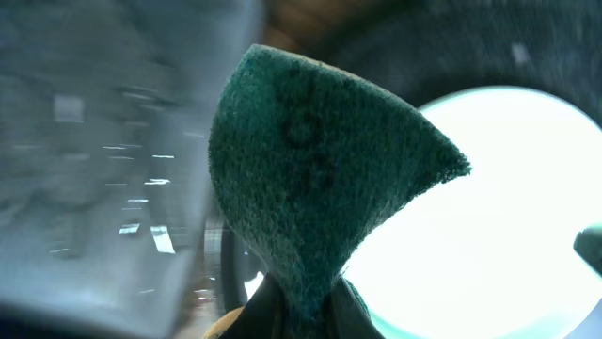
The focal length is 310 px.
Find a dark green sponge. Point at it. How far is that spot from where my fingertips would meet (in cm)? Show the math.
Where the fingertips would meet: at (299, 278), depth: about 9.5 cm
Dark green sponge: at (315, 179), depth: about 7.1 cm
Forward = object depth - fingertip depth = 7.1 - 9.5 = -2.4 cm
Right of the fingertips: about 0.4 cm
Down from the fingertips: about -3.2 cm
Total distance = sqrt(forward^2 + right^2 + down^2) = sqrt((-2.4)^2 + 0.4^2 + (-3.2)^2) = 4.0 cm
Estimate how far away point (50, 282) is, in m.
0.199
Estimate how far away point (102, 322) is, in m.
0.207
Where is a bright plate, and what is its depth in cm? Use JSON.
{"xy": [489, 207], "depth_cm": 19.7}
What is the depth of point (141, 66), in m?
0.172
